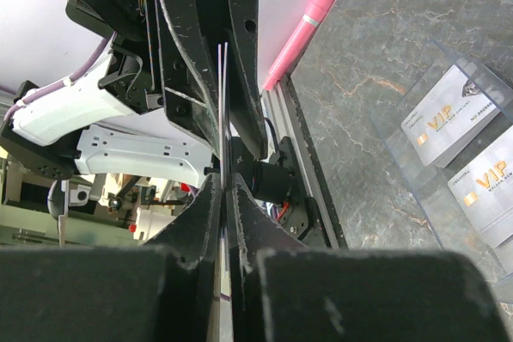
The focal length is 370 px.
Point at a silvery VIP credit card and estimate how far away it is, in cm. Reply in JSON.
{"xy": [454, 112], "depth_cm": 32.9}
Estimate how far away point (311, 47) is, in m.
0.693
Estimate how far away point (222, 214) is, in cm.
10.2
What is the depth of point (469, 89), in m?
0.320
